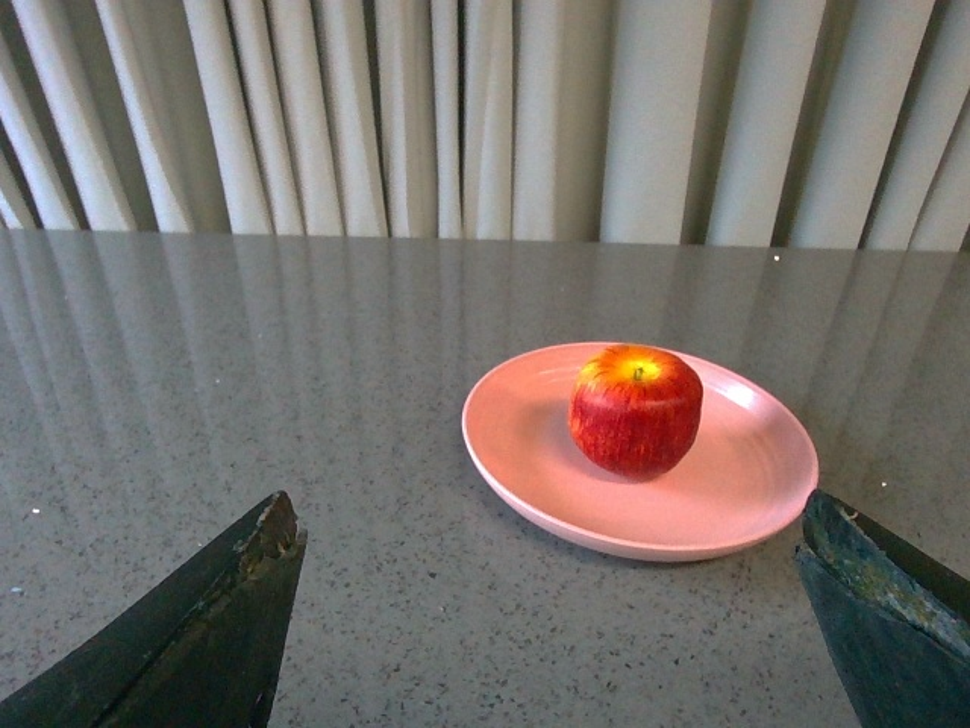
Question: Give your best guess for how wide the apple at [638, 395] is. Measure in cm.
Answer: approx. 6.7 cm

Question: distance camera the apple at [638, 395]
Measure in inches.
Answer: approx. 12.0 in

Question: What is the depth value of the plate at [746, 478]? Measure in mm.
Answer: approx. 333 mm

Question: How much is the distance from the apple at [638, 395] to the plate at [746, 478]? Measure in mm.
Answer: approx. 88 mm

